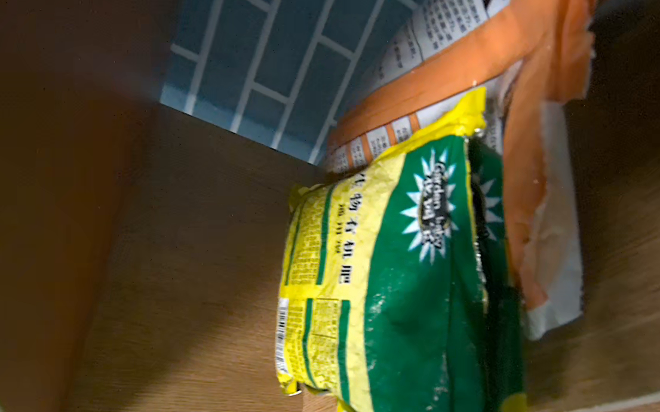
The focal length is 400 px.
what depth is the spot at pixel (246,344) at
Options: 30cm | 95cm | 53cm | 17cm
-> 30cm
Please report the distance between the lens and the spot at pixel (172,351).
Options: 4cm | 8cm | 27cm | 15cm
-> 27cm
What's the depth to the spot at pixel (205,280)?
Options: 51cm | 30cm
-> 30cm
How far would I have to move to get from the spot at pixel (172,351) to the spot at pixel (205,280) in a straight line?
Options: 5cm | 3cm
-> 5cm
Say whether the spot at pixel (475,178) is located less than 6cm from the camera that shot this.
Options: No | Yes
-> No
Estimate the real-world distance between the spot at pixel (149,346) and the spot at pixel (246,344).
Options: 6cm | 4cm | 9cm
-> 6cm
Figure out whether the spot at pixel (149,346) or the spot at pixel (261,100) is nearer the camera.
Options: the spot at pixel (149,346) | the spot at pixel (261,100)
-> the spot at pixel (149,346)
